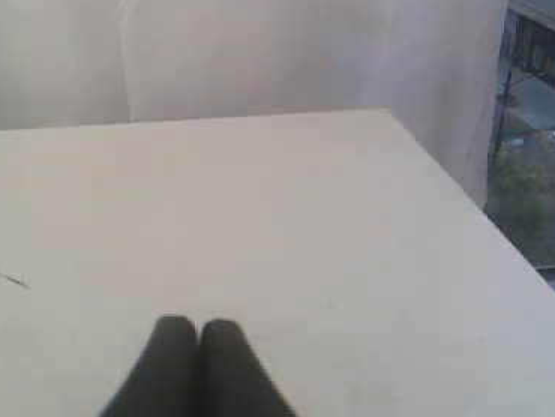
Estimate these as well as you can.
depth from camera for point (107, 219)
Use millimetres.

about 548 mm

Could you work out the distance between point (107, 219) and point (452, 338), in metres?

about 0.260 m

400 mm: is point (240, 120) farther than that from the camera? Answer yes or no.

yes

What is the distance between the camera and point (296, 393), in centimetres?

about 39.6 cm

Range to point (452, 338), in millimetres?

about 435 mm

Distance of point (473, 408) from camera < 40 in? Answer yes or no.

yes

